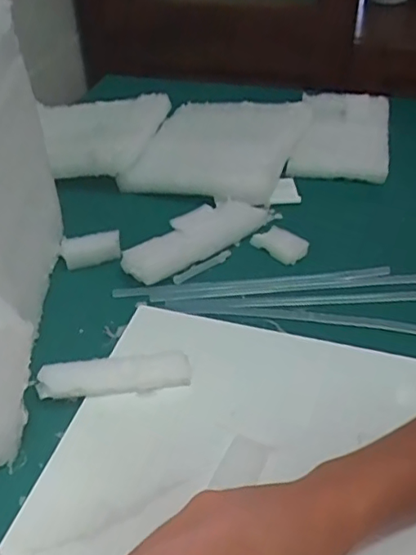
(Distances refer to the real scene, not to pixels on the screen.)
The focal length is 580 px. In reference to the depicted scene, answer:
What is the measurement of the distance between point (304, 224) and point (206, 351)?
11.50 inches

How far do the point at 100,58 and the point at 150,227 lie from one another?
20.84 inches

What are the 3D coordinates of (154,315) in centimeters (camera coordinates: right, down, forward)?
(-4.9, 3.5, 52.1)

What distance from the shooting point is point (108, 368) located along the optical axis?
0.463m

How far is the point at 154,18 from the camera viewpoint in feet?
3.321

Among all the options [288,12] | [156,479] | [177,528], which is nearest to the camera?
[177,528]

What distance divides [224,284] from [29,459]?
0.810 feet

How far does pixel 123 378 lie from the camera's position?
458 mm

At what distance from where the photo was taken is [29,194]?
0.529 m

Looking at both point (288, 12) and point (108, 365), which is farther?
point (288, 12)

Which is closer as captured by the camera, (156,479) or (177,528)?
(177,528)

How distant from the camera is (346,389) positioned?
17.91 inches

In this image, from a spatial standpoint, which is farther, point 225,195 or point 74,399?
point 225,195

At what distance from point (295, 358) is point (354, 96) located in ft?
1.533

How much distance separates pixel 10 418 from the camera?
407 mm

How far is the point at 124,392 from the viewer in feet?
1.487

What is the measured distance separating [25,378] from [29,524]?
0.098m

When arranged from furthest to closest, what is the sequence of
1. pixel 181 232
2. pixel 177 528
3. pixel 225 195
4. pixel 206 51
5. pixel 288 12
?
1. pixel 206 51
2. pixel 288 12
3. pixel 225 195
4. pixel 181 232
5. pixel 177 528

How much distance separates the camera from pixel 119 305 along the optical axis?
1.826ft

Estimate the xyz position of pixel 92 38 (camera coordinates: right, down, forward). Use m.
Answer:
(-0.194, -0.400, 0.994)

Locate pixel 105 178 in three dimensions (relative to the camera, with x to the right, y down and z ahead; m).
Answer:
(-0.122, -0.117, 0.692)

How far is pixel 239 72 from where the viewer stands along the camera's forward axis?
3.316ft

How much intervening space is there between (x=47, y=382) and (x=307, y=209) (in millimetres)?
385
